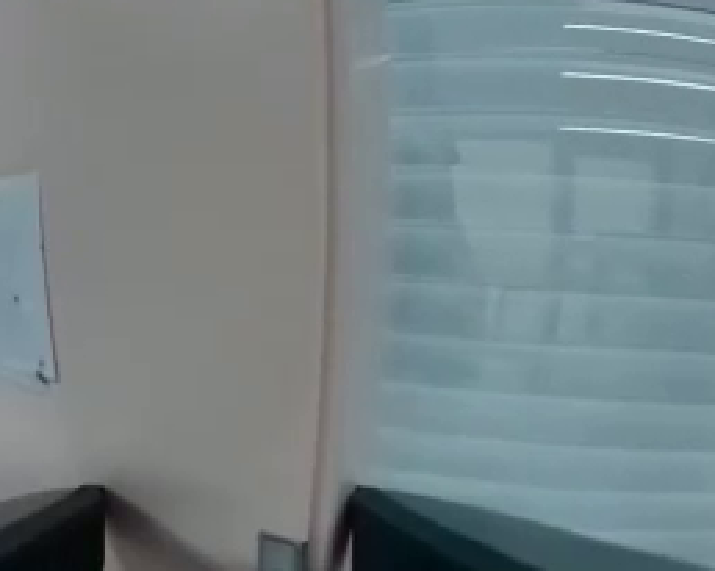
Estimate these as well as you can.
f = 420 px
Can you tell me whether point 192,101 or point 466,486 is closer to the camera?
Point 192,101

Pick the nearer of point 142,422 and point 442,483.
Point 142,422

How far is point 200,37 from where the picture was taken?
6.0 centimeters

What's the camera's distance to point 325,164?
6.2 centimeters

